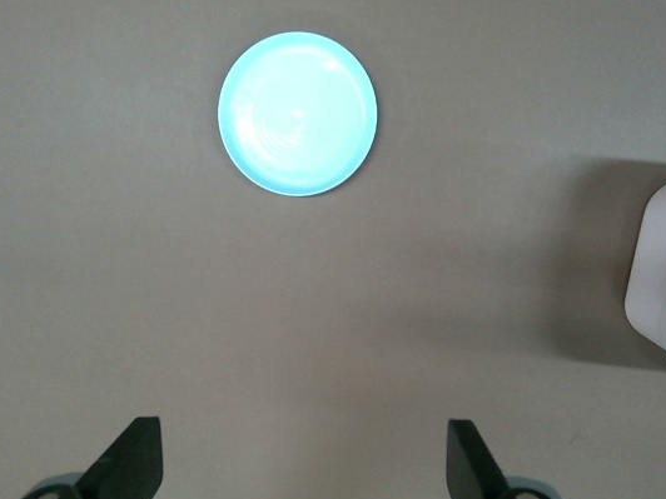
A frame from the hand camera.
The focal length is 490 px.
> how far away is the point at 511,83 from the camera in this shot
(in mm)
574 mm
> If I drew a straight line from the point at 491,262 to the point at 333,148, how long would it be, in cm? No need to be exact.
24 cm
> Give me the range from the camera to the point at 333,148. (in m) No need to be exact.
0.58 m
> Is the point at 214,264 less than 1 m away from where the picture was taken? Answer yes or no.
yes
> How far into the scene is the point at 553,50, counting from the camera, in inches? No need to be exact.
22 in
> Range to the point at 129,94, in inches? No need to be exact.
23 in
